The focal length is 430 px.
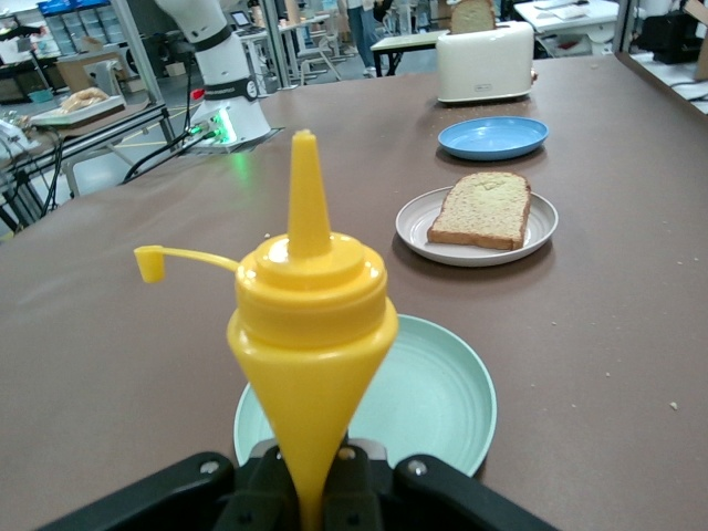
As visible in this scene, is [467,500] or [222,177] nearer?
[467,500]

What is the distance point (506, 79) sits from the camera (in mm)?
1036

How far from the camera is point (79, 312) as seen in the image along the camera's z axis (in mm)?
535

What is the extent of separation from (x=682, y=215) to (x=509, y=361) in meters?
0.34

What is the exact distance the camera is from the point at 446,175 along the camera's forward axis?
0.73 metres

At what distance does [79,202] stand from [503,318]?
2.887 ft

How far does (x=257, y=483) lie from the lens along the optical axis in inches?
4.14

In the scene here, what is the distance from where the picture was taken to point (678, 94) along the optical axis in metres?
0.93

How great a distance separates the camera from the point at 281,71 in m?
1.70

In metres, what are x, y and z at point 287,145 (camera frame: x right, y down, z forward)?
(-0.167, -0.291, 1.019)

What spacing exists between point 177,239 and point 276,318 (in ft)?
2.09

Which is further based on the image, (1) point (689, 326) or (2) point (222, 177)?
(2) point (222, 177)

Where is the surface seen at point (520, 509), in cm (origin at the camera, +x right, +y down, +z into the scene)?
(3.7, 5.4, 9.5)

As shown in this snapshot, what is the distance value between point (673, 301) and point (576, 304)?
0.09m

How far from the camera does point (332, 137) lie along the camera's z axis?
3.351 ft

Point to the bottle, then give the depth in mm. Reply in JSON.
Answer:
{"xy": [311, 321], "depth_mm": 92}

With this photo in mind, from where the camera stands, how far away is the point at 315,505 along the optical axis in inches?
4.43

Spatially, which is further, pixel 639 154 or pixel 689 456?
pixel 639 154
